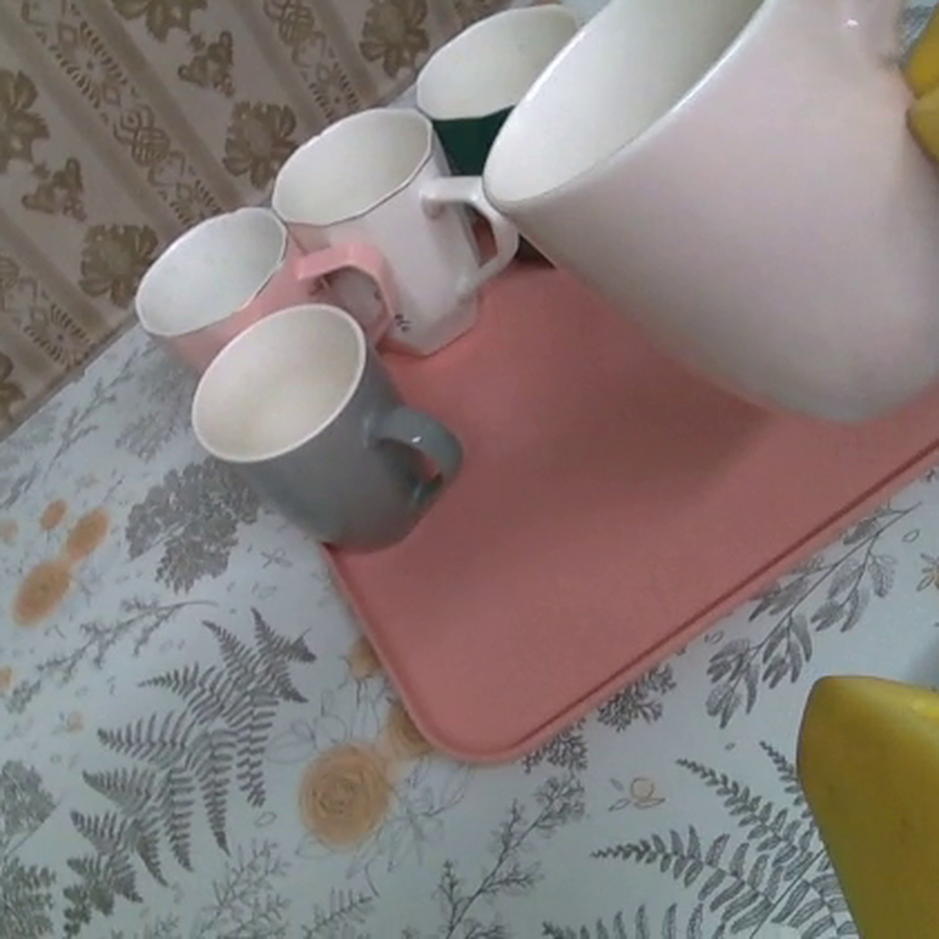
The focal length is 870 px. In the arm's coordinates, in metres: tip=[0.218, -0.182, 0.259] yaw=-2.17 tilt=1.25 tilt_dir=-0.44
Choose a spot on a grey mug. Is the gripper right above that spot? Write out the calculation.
Grey mug: pixel (297, 404)
Where the gripper would land: below the picture
Gap right in the picture: about -0.102 m
Gap up in the picture: about 0.228 m
Picture right, in the arm's axes = (cos(yaw), sin(yaw)) = (cos(-2.17), sin(-2.17)) = (-0.564, -0.826)
Picture up, in the arm's axes = (-sin(yaw), cos(yaw)) = (0.826, -0.564)
Move = gap right * picture right + gap up * picture up = -0.102 * (-0.564, -0.826) + 0.228 * (0.826, -0.564) = (0.246, -0.044) m
New position = tip + move = (0.218, -0.182) + (0.246, -0.044) = (0.464, -0.226) m
Length of the move = sqrt(0.246^2 + (-0.044)^2) = 0.250 m
Lined up (within 0.02 m)? 0.250 >= 0.02, so no
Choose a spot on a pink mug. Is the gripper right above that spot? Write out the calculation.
Pink mug: pixel (237, 268)
Where the gripper would land: below the picture
Gap right in the picture: about -0.126 m
Gap up in the picture: about 0.309 m
Picture right, in the arm's axes = (cos(yaw), sin(yaw)) = (cos(-2.17), sin(-2.17)) = (-0.564, -0.826)
Picture up, in the arm's axes = (-sin(yaw), cos(yaw)) = (0.826, -0.564)
Move = gap right * picture right + gap up * picture up = -0.126 * (-0.564, -0.826) + 0.309 * (0.826, -0.564) = (0.326, -0.070) m
New position = tip + move = (0.218, -0.182) + (0.326, -0.070) = (0.544, -0.252) m
Length of the move = sqrt(0.326^2 + (-0.070)^2) = 0.333 m
Lined up (within 0.02 m)? 0.333 >= 0.02, so no
